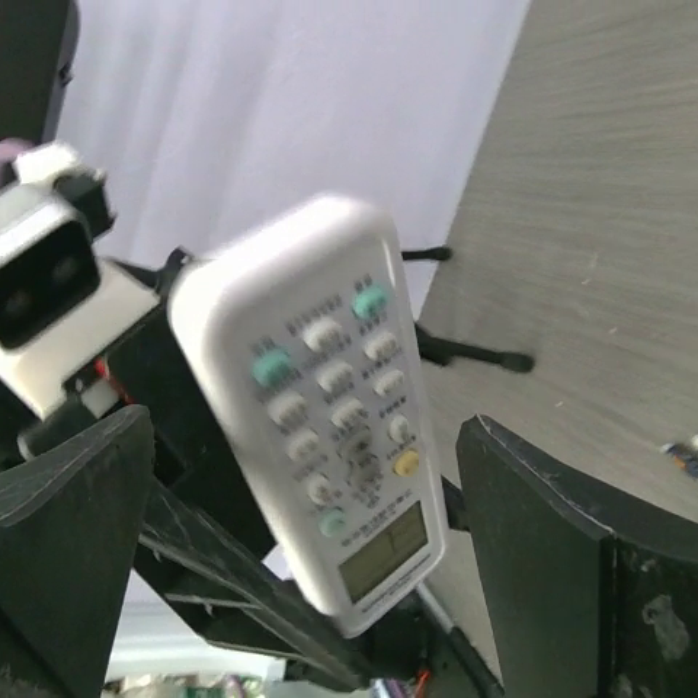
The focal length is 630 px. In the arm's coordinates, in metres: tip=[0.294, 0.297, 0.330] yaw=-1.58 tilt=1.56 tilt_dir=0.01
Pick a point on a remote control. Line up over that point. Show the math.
Remote control: pixel (290, 313)
Spot straight below the gripper: (304, 422)
Offset right in the picture ≈ 0.024 m (measured in the arm's xy plane; from this camera angle, the point appears left of the landing spot)
Offset up in the picture ≈ 0.010 m
Picture right, in the arm's axes = (cos(yaw), sin(yaw)) = (cos(-1.58), sin(-1.58)) = (-0.009, -1.000)
Picture up, in the arm's axes = (-sin(yaw), cos(yaw)) = (1.000, -0.009)
Move = offset right × picture right + offset up × picture up = 0.024 × (-0.009, -1.000) + 0.010 × (1.000, -0.009) = (0.010, -0.024) m
Goal = tip + move = (0.294, 0.297) + (0.010, -0.024) = (0.304, 0.273) m
Distance to move = √(0.010² + (-0.024)²) = 0.026 m
Lined up before the move (within 0.02 m)? 0.026 ≥ 0.02, so no
